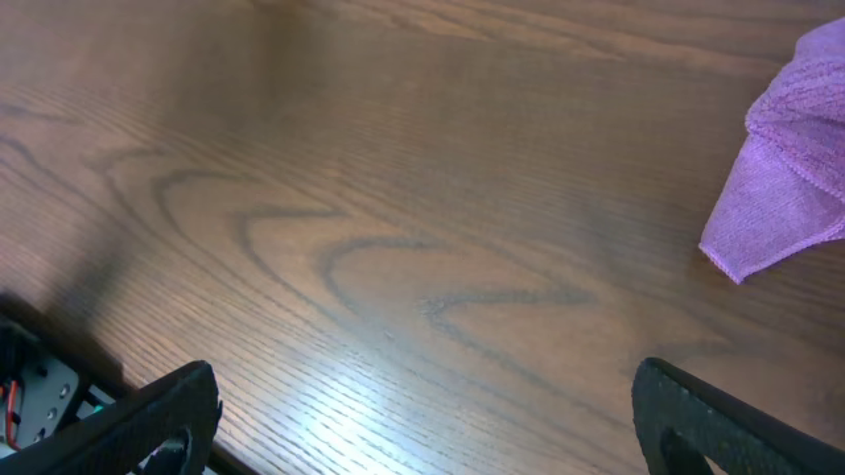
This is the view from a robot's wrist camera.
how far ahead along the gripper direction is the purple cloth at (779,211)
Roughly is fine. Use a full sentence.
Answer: The purple cloth at (779,211) lies ahead of the gripper tips, along the gripper axis, by 16 centimetres.
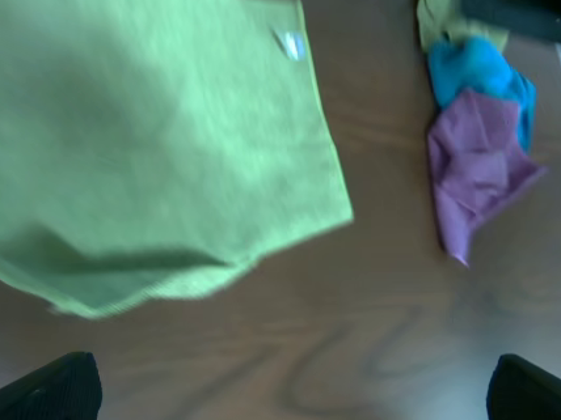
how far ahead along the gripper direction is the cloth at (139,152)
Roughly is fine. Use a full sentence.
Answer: The cloth at (139,152) lies ahead of the gripper tips, along the gripper axis, by 24 centimetres.
